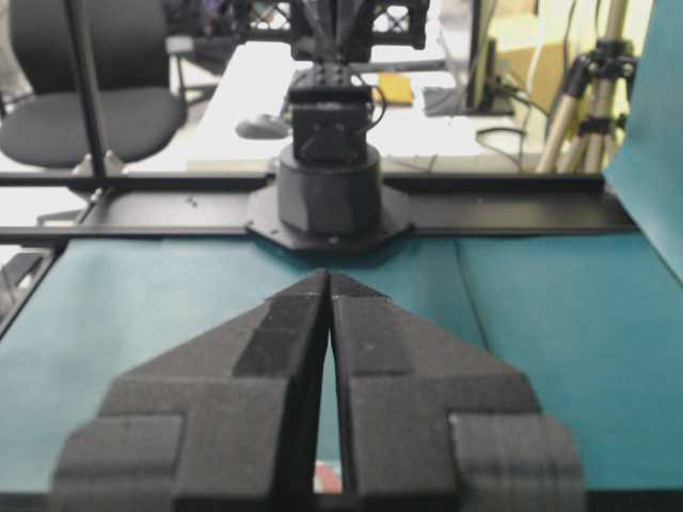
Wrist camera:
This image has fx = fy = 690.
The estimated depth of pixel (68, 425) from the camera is 55.4 cm.
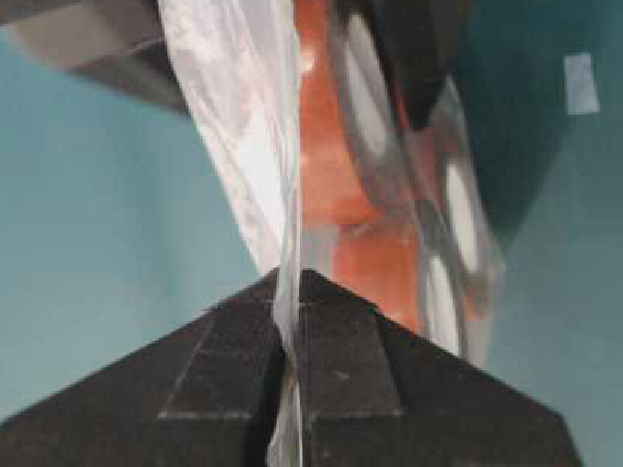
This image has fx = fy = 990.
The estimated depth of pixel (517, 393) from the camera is 9.5 cm.
